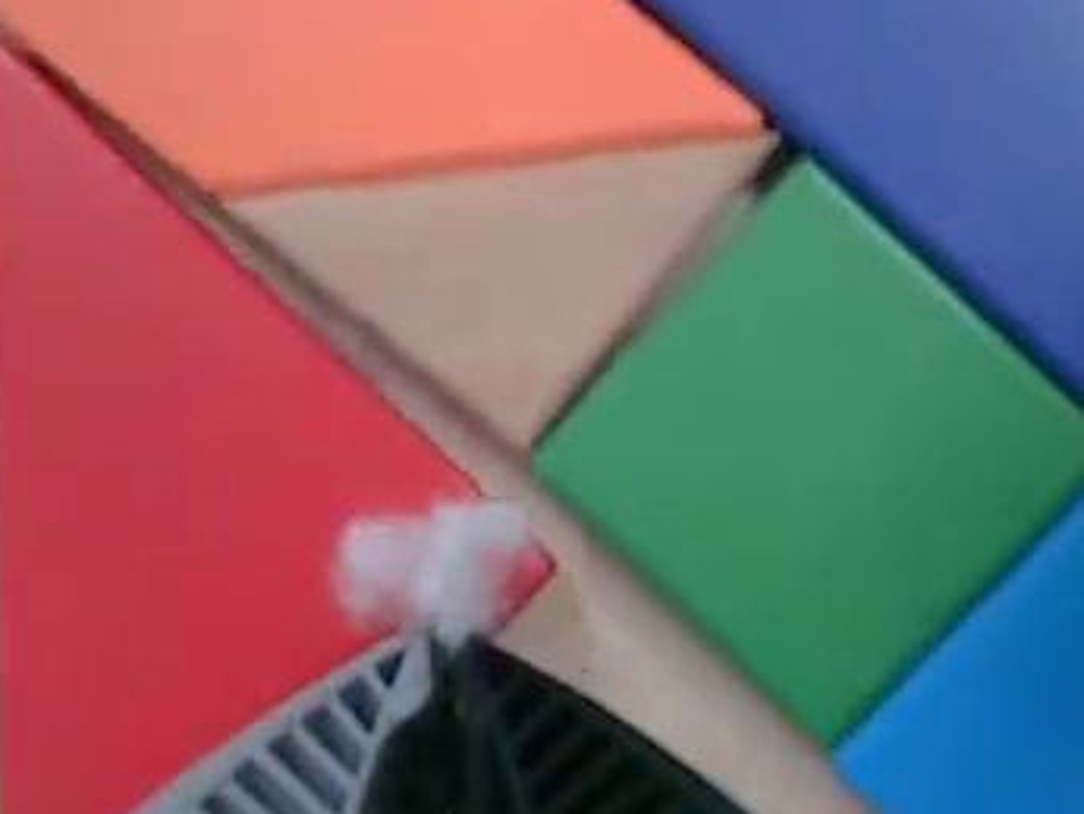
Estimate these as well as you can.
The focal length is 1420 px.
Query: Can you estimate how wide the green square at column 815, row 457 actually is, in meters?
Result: Approx. 0.036 m.
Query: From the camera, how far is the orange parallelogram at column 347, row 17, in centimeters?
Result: Approx. 12.1 cm.
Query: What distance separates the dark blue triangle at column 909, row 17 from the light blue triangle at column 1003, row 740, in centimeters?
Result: Approx. 6.1 cm.
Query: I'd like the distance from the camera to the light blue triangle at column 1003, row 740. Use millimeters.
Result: Approx. 121 mm.
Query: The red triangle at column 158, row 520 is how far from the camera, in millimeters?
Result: Approx. 128 mm.
